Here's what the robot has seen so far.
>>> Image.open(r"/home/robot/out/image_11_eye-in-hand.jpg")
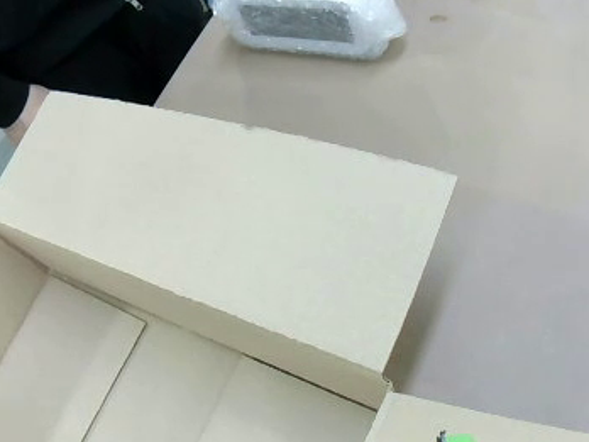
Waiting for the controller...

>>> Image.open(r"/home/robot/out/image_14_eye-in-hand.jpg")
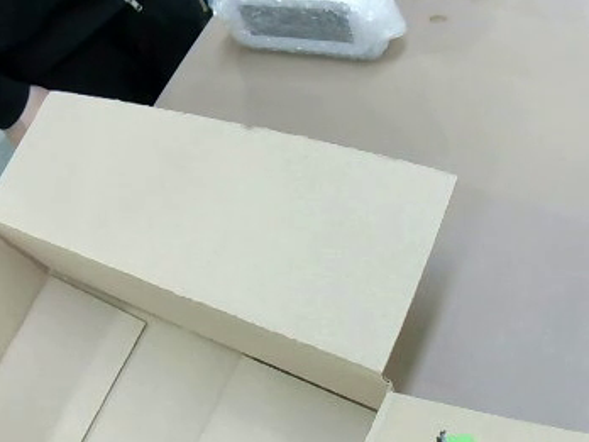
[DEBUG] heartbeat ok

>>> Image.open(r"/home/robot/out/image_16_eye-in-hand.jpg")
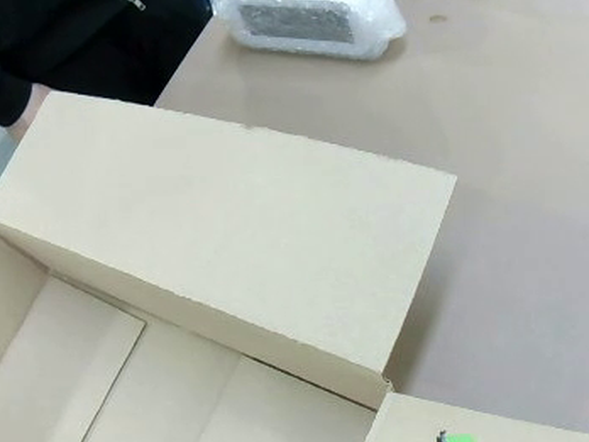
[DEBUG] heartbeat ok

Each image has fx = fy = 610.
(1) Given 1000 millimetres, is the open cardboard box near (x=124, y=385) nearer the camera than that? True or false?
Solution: True
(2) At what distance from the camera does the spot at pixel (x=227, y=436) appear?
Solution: 415 millimetres
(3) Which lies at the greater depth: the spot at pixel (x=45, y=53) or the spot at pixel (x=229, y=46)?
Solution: The spot at pixel (x=45, y=53)
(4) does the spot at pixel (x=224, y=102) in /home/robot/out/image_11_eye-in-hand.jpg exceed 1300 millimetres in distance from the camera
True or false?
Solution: False
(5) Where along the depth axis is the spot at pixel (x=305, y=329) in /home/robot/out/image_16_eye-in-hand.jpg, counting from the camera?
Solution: 330 millimetres
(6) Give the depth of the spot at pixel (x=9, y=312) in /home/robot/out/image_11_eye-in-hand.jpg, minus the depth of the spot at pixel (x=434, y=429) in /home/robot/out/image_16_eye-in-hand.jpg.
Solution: 222 millimetres
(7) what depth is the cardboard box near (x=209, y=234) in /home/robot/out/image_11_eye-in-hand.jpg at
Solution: 374 millimetres
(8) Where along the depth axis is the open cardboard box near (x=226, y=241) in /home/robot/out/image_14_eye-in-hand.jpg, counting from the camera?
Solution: 368 millimetres
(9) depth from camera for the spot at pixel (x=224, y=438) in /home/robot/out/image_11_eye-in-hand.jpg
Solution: 415 millimetres
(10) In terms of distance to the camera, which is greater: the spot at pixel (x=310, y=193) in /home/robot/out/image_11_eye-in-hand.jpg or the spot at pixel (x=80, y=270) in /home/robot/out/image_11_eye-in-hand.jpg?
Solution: The spot at pixel (x=80, y=270) in /home/robot/out/image_11_eye-in-hand.jpg
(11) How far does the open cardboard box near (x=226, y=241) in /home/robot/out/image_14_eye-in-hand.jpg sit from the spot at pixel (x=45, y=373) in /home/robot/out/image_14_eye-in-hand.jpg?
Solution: 238 millimetres
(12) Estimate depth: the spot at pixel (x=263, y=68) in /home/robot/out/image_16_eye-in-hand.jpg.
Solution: 586 millimetres
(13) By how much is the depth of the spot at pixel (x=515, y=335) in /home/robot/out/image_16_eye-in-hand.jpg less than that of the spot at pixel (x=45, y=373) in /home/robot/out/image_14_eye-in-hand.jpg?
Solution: 80 millimetres
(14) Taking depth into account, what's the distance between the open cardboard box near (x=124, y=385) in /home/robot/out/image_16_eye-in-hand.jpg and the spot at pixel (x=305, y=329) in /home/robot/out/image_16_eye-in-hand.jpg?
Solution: 201 millimetres
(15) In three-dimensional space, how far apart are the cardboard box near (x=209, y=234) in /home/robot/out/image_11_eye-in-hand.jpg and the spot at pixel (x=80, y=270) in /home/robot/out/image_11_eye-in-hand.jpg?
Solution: 136 millimetres
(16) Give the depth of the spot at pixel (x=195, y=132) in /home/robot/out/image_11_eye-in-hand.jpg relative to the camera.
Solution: 413 millimetres
